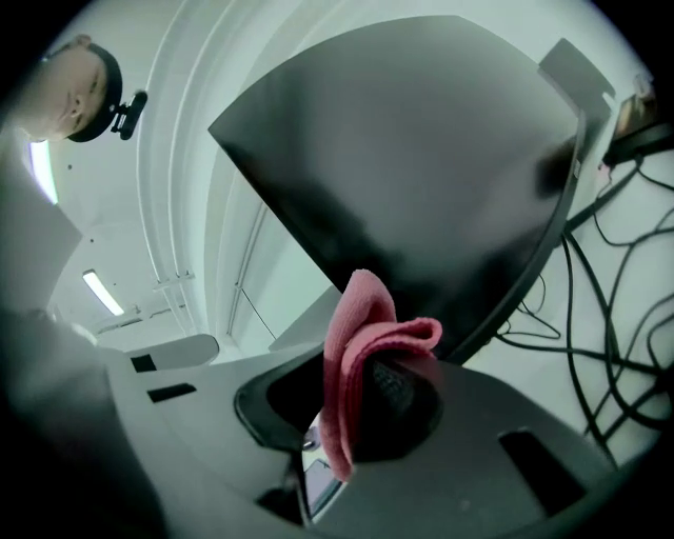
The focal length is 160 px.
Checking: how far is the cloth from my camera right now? approximately 3.1 inches
